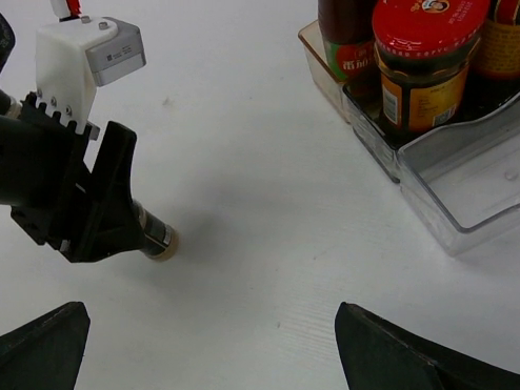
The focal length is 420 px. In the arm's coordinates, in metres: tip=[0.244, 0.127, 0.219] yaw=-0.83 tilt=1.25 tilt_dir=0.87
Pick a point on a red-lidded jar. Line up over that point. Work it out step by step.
Red-lidded jar: pixel (428, 39)
Going straight down, the gripper lands at: (311, 367)
Offset right in the image ≈ 0.108 m
Offset up in the image ≈ 0.175 m
Image right, in the arm's axes = (cos(yaw), sin(yaw)) = (cos(-0.83), sin(-0.83)) = (0.675, -0.738)
Image up, in the arm's axes = (-sin(yaw), cos(yaw)) = (0.738, 0.675)
Move = offset right × image right + offset up × image up = 0.108 × (0.675, -0.738) + 0.175 × (0.738, 0.675) = (0.202, 0.038) m
New position = tip + move = (0.244, 0.127) + (0.202, 0.038) = (0.446, 0.165) m
Distance to move = √(0.202² + 0.038²) = 0.206 m
Lined up to begin with (within 0.02 m)? 0.206 ≥ 0.02, so no
